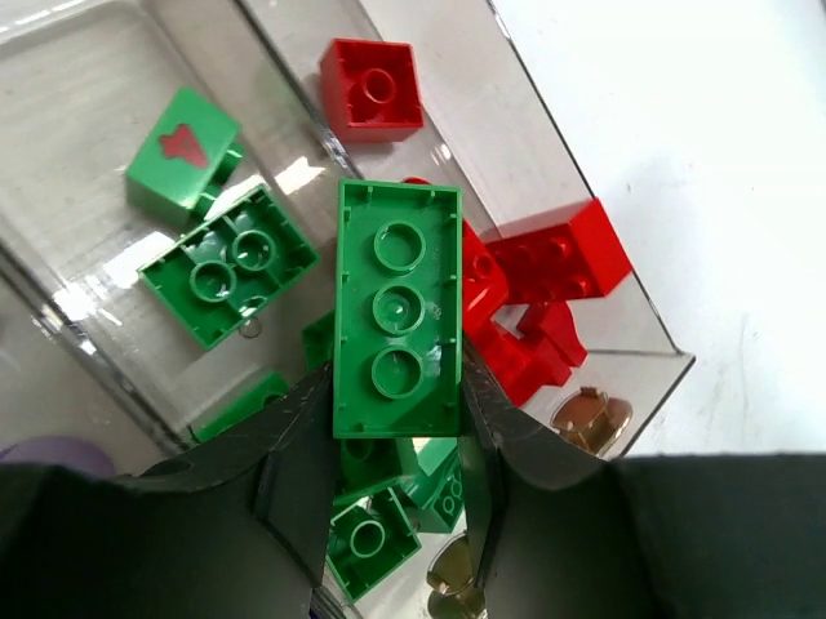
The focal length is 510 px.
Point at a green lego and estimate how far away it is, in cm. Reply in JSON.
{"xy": [396, 368], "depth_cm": 12.6}
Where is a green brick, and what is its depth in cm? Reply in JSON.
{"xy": [190, 154], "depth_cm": 14.3}
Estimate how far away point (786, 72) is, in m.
0.365
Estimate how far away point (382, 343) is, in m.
0.126
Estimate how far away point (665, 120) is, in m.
0.299
